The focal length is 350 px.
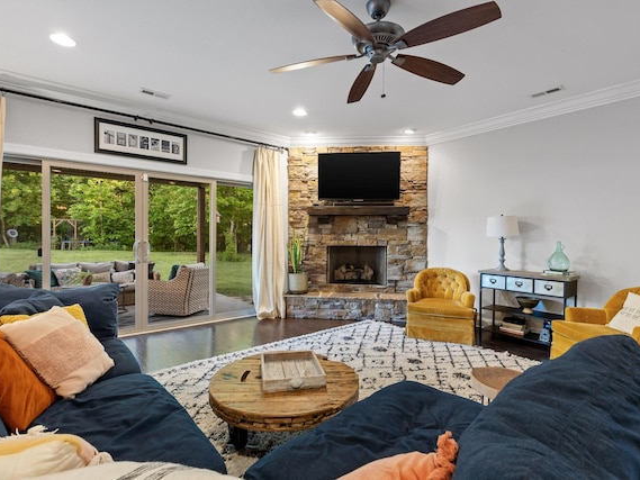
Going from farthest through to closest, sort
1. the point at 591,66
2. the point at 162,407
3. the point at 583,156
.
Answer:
the point at 583,156
the point at 591,66
the point at 162,407

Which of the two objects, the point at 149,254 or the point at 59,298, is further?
the point at 149,254

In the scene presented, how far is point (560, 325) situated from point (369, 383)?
72.3 inches

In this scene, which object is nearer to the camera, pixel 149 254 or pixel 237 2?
pixel 237 2

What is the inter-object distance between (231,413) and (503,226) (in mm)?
3763

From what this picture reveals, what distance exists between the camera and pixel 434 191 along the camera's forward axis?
547 cm

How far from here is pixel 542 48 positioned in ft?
9.56

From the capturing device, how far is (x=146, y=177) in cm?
449

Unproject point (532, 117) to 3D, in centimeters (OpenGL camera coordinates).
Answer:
(263, 152, -438)

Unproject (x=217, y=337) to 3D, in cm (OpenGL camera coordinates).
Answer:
(-124, -118, -426)

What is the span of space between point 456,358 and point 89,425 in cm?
309

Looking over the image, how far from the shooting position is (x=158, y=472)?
0.62 meters

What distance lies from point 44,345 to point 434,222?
495cm

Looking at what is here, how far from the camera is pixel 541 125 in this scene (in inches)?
171

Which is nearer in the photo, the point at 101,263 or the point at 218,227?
the point at 101,263

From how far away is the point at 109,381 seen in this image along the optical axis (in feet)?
6.21

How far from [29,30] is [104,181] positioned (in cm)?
186

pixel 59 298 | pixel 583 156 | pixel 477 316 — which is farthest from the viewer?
pixel 477 316

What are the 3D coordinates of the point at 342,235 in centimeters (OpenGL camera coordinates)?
(36, 7, -566)

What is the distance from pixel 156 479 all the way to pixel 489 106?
188 inches

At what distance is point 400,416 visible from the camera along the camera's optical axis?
157 cm

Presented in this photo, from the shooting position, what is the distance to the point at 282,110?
14.4ft

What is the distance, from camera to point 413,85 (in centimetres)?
365
